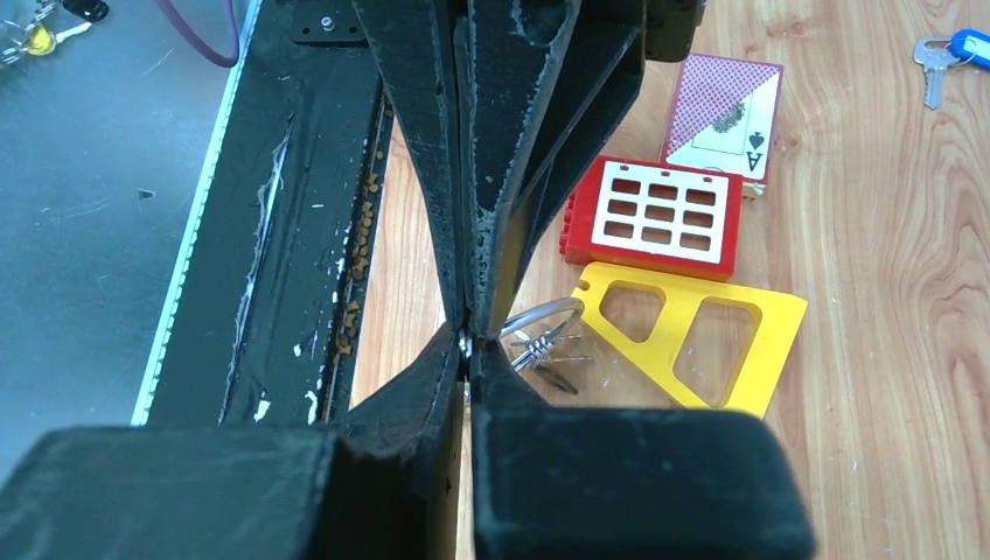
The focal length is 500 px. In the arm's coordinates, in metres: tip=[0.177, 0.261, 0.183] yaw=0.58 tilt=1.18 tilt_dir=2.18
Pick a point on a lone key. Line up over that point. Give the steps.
Lone key: pixel (942, 55)
Where the gripper would land: (469, 337)
Offset right in the image ≈ 0.296 m
Offset up in the image ≈ 0.213 m
Image right, in the arm's axes = (cos(yaw), sin(yaw)) = (cos(0.58), sin(0.58)) = (0.836, 0.548)
Image up, in the arm's axes = (-sin(yaw), cos(yaw)) = (-0.548, 0.836)
Move = offset right × image right + offset up × image up = 0.296 × (0.836, 0.548) + 0.213 × (-0.548, 0.836) = (0.131, 0.340) m
Goal = tip + move = (0.177, 0.261) + (0.131, 0.340) = (0.308, 0.601) m
Length of the move = √(0.131² + 0.340²) = 0.364 m
Lined up already (within 0.02 m)? 0.364 ≥ 0.02, so no
